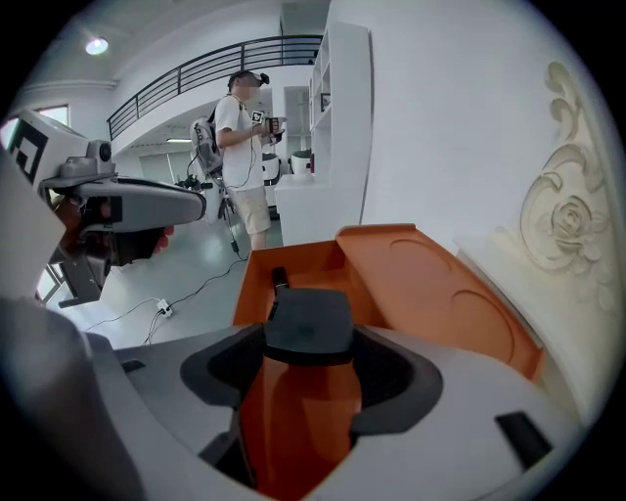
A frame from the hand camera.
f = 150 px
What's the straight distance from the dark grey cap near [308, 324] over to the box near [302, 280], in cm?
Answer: The 3D distance between the dark grey cap near [308, 324] and the box near [302, 280] comes to 11.8 centimeters.
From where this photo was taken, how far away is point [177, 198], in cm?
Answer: Along the camera's viewing axis, point [177, 198] is 9.1 centimeters out.
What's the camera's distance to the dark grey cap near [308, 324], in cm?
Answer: The z-distance from the camera to the dark grey cap near [308, 324] is 9.8 centimeters.
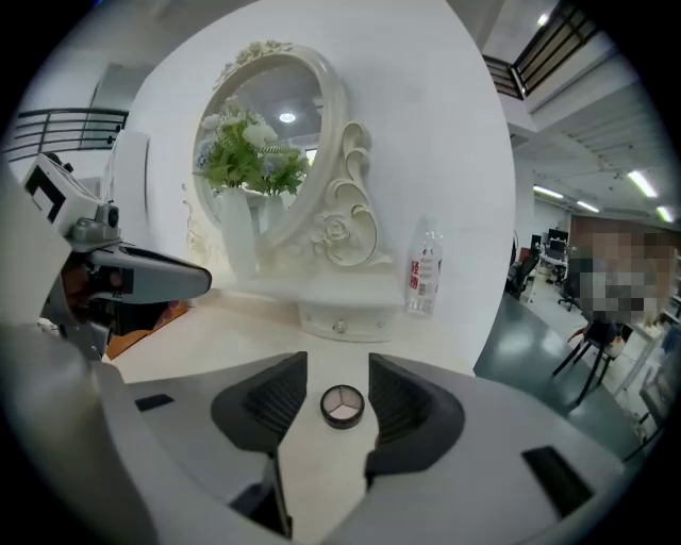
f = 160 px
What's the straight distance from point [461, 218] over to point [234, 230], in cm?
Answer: The 3D distance between point [461, 218] and point [234, 230] comes to 48.9 centimeters.
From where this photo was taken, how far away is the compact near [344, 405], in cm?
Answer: Along the camera's viewing axis, the compact near [344, 405] is 14.9 centimeters out.
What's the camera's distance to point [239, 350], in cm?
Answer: The z-distance from the camera to point [239, 350] is 25.7 centimeters.
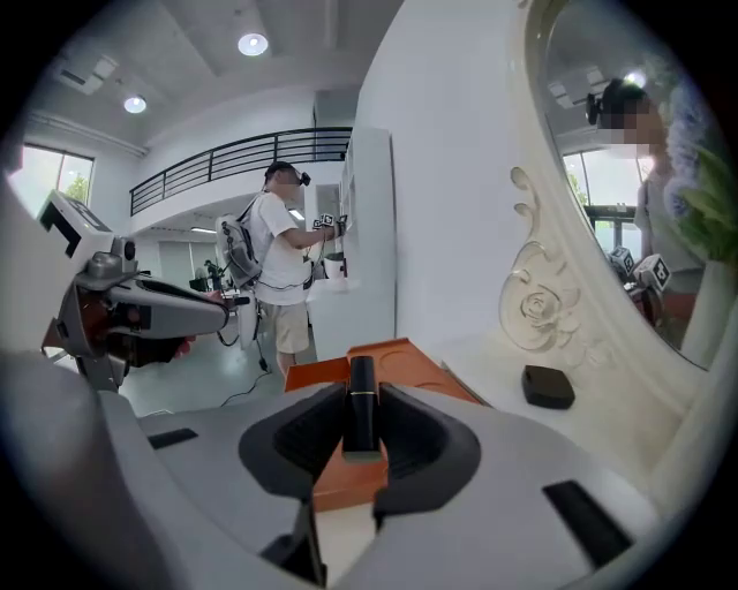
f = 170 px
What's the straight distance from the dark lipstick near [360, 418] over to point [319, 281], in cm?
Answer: The 3D distance between the dark lipstick near [360, 418] and point [319, 281] comes to 177.2 centimeters.
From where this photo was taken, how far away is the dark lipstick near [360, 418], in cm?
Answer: Along the camera's viewing axis, the dark lipstick near [360, 418] is 9.8 centimeters out.
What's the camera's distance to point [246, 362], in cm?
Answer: The z-distance from the camera to point [246, 362] is 162.9 centimeters.
